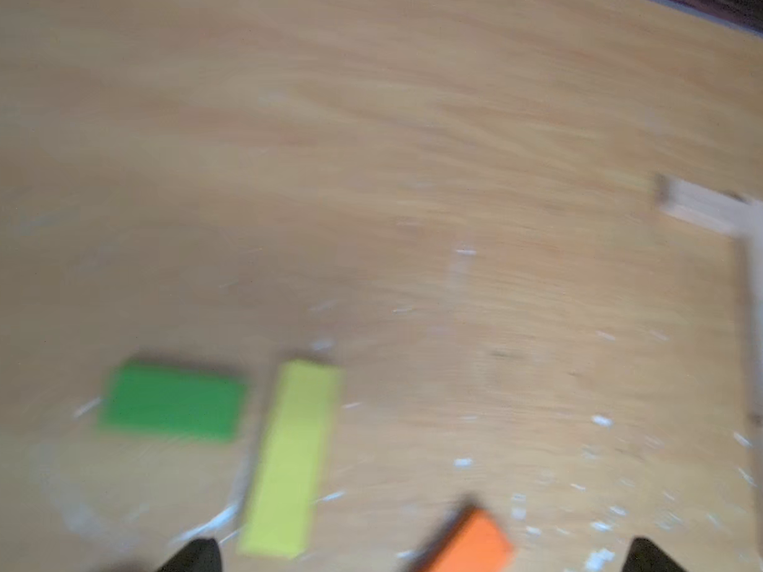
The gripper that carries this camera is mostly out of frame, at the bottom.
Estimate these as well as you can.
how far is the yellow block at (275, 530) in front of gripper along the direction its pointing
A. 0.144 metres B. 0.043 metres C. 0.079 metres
C
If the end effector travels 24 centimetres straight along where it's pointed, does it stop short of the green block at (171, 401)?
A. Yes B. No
B
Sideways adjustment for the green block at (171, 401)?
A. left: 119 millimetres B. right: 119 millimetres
A
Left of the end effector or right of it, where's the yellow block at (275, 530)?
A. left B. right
A
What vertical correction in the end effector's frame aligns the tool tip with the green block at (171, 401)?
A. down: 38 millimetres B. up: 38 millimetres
A
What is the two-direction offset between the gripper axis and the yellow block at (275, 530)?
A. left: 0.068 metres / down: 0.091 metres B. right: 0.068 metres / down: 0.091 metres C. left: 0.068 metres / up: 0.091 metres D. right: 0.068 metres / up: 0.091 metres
A
